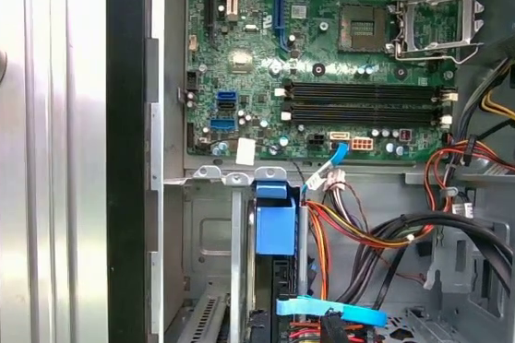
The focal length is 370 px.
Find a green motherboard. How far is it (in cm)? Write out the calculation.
Pixel: (294, 71)
Opposite edges: (186, 65), (455, 65)
Apparent span = 455 - 186 = 269 px
Real span: about 24.5 cm
Distance = focal length * real span / apparent span = 370 * 24.5 / 269 = 33.7 cm
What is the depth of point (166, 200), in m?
0.29
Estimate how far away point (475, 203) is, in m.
0.30
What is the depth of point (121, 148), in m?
0.18
